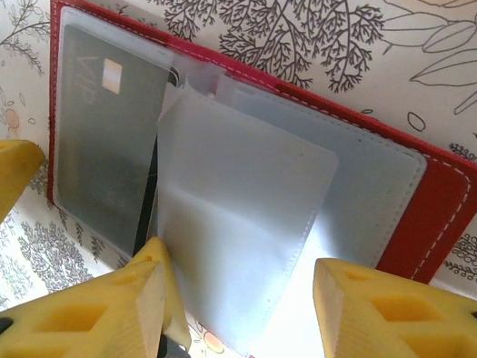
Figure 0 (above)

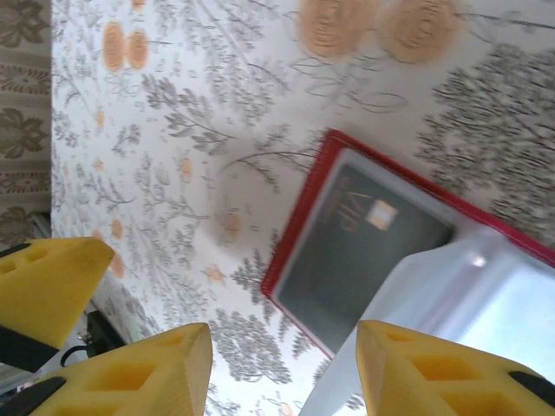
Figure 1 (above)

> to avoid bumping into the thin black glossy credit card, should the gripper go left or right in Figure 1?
left
